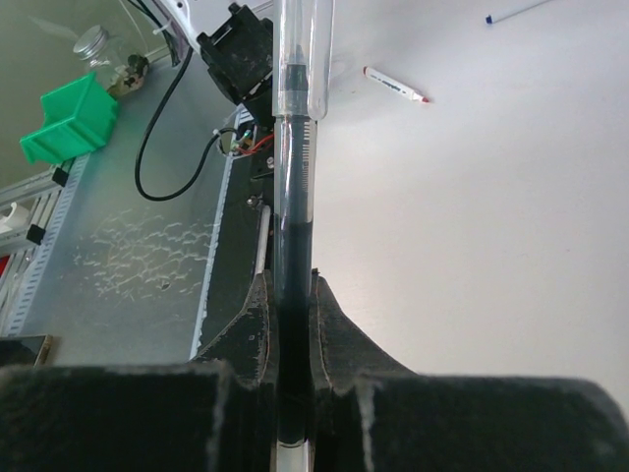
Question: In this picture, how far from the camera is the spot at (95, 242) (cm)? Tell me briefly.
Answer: From where the picture was taken, the spot at (95, 242) is about 62.3 centimeters away.

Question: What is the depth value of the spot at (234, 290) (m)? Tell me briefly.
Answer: Relative to the camera, the spot at (234, 290) sits at a depth of 0.462 meters.

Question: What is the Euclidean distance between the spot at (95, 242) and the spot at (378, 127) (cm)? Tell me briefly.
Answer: distance from the spot at (95, 242) to the spot at (378, 127) is roughly 44.5 centimeters

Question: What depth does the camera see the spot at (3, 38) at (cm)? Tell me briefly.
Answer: The spot at (3, 38) appears at a camera distance of 127.0 centimeters.

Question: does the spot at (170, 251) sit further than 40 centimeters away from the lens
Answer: Yes

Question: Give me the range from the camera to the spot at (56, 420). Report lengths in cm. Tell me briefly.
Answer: In camera coordinates, the spot at (56, 420) has a depth of 3.1 centimeters.

